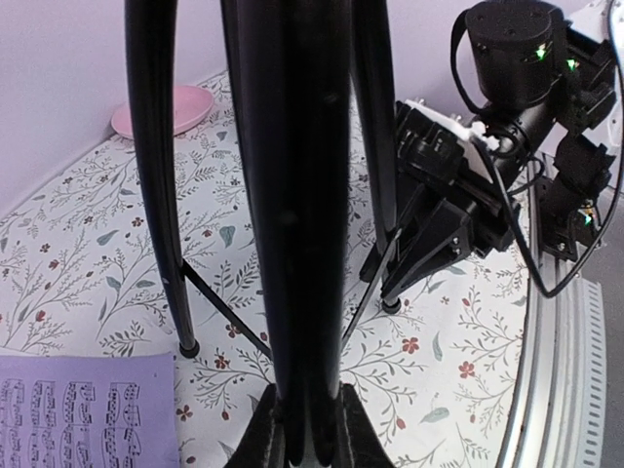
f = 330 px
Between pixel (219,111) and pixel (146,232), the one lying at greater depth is pixel (219,111).
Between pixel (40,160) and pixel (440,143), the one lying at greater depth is pixel (40,160).
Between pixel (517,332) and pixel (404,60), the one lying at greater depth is pixel (404,60).
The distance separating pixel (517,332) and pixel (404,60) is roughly 54.1 cm.
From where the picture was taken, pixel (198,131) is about 54.0 cm away.
